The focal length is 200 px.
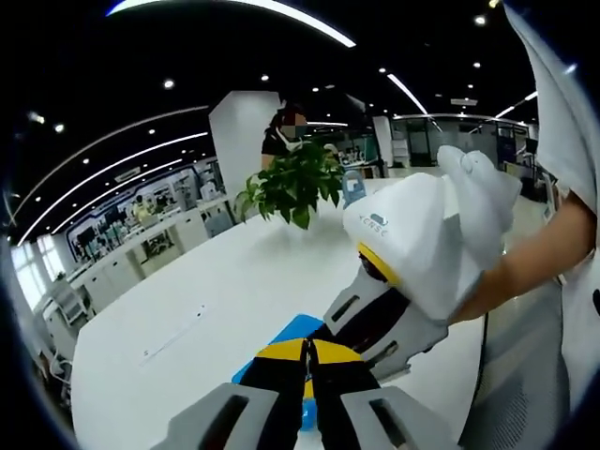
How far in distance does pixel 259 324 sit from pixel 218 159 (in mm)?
3212

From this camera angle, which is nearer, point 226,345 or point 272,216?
point 226,345

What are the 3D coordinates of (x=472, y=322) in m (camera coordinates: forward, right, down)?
(0.249, 0.296, 0.148)

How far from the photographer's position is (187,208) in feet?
8.427

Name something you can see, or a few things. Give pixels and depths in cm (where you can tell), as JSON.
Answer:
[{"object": "blue container", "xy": [282, 338]}, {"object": "potted plant", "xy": [292, 183], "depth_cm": 56.3}]

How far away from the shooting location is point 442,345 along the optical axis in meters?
0.238

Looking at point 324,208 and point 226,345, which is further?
point 324,208

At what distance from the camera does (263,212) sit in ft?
2.202

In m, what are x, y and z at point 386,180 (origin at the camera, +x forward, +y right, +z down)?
(1.397, 0.589, -0.465)

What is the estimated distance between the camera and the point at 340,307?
0.475ft

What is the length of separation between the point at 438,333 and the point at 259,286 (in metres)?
0.479

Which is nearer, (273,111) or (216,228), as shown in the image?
(273,111)

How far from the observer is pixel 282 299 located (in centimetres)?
44.6

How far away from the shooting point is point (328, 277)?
491 mm

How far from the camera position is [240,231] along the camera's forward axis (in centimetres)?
98.1

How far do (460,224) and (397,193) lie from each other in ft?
0.109

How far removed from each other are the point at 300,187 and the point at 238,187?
2.659m

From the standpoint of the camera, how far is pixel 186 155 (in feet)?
12.608
